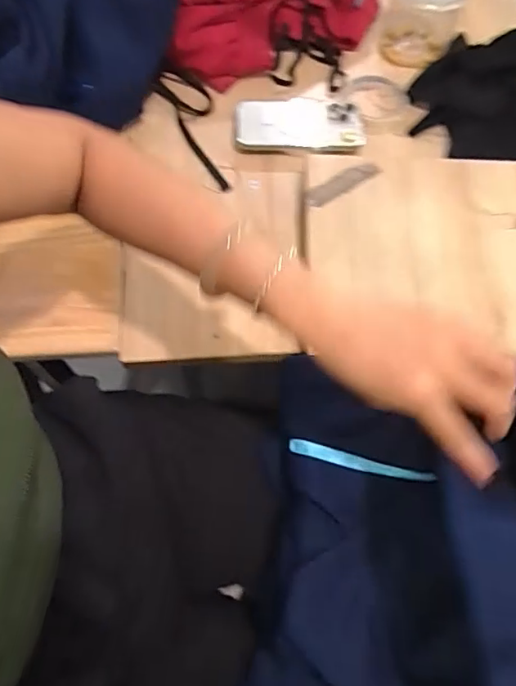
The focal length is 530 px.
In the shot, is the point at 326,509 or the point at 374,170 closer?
the point at 326,509

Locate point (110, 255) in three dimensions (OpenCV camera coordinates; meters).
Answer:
(-0.172, -0.103, 0.603)

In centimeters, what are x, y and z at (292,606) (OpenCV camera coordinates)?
(2.5, 20.1, 44.8)

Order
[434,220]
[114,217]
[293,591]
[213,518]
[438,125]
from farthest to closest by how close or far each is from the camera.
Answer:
1. [438,125]
2. [434,220]
3. [213,518]
4. [293,591]
5. [114,217]

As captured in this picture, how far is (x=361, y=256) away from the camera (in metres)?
0.59

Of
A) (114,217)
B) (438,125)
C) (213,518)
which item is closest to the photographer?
(114,217)

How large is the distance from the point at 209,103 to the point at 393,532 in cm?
56.1

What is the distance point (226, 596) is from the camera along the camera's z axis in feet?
2.01

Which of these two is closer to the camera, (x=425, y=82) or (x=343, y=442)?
(x=343, y=442)

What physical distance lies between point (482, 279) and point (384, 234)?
11.2cm

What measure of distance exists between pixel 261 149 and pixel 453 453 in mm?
453

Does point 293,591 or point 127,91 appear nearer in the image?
point 293,591

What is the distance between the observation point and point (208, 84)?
70.5 cm

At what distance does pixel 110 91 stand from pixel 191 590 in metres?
0.56

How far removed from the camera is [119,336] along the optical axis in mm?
575

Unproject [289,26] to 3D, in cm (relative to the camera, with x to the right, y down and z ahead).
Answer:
(4.6, -45.3, 71.3)

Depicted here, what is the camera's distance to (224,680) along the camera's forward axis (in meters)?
0.48

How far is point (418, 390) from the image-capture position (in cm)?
33.4

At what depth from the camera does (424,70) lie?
0.74 m

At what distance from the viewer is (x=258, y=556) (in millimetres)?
542

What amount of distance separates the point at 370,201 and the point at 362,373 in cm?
32.4

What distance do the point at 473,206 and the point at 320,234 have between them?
0.18 m

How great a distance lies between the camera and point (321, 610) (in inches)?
17.52
